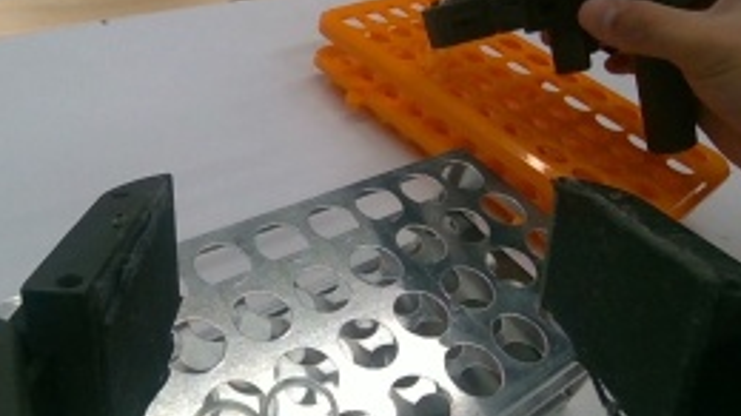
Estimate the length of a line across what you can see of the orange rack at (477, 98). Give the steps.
True size ≈ 24.3 cm
Edges: (323, 15), (687, 210)
Apparent size = √((687 − 323)² + (210 − 15)²) = 413 px
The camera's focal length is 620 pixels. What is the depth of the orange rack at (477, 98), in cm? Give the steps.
Depth = focal length × true size / apparent size = 620 × 24.3 / 413 = 36.5 cm
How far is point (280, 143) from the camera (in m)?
0.38
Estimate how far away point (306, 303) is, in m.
0.20
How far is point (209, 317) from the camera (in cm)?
18.4
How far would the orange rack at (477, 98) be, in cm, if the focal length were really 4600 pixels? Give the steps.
Depth = focal length × true size / apparent size = 4600 × 24.3 / 413 = 270.7 cm
